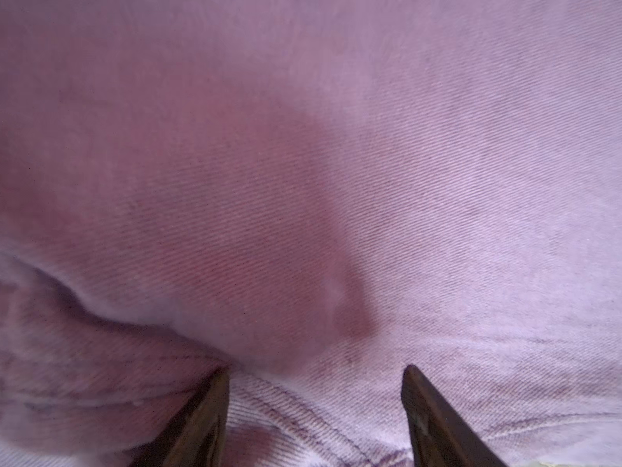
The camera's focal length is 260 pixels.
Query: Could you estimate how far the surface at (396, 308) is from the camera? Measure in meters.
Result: 0.109
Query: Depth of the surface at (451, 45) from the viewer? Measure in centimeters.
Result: 10.0
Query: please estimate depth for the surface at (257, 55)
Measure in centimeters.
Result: 9.4
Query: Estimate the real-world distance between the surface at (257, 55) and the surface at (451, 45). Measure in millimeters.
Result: 75
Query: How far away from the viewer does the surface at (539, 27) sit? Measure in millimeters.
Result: 104
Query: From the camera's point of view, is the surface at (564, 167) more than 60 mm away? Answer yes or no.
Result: Yes.
